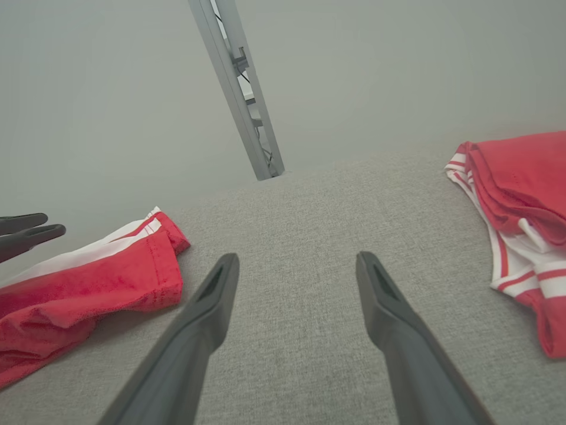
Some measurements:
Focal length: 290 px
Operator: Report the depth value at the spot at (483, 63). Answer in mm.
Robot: Around 571 mm
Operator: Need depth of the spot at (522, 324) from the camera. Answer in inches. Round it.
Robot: Around 5 in
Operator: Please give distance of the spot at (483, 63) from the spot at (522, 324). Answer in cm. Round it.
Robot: Around 63 cm
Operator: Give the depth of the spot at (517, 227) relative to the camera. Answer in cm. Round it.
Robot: Around 16 cm
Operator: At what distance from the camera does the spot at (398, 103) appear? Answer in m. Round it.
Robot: Around 0.61 m
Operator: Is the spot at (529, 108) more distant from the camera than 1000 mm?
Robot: Nope
